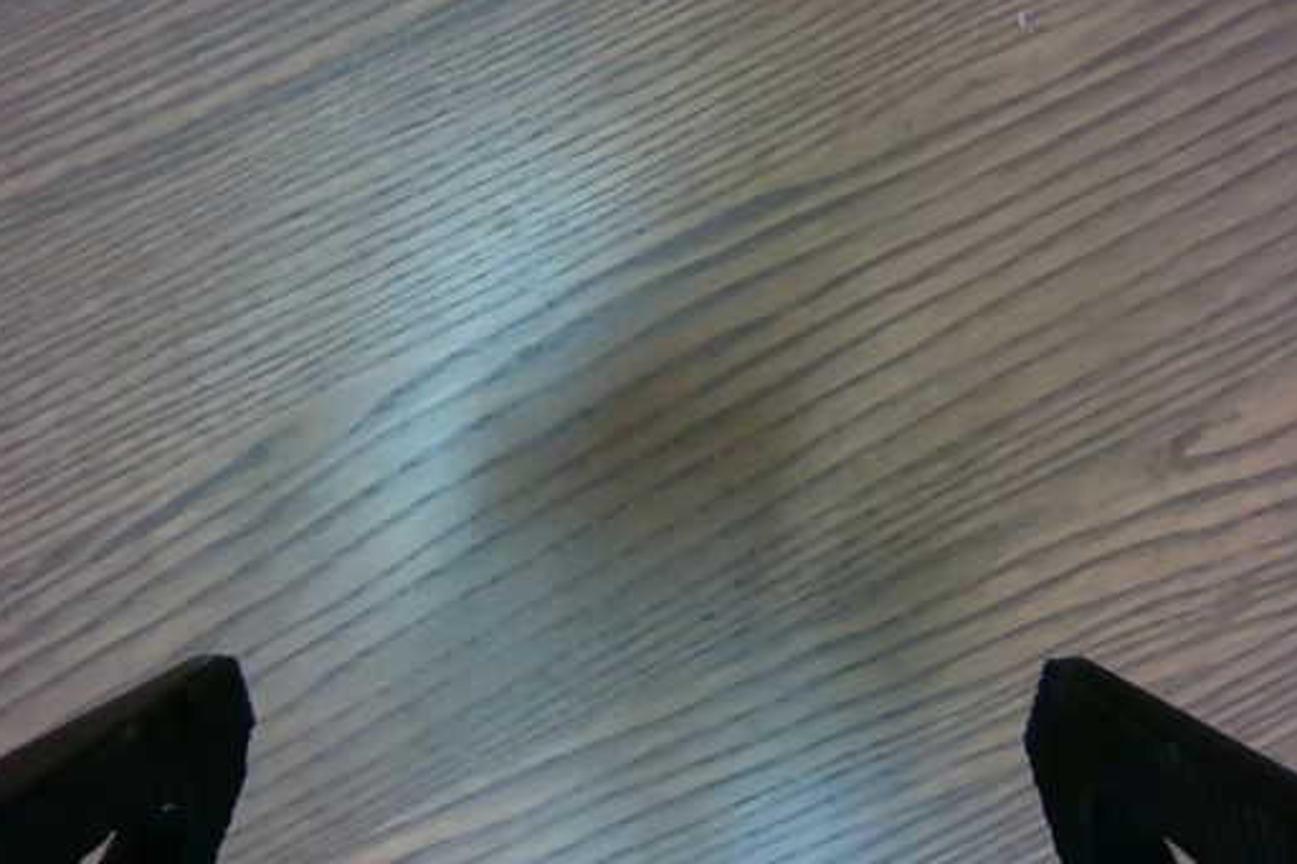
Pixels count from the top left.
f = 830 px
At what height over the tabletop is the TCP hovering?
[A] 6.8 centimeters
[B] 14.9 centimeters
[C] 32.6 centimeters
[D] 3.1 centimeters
B
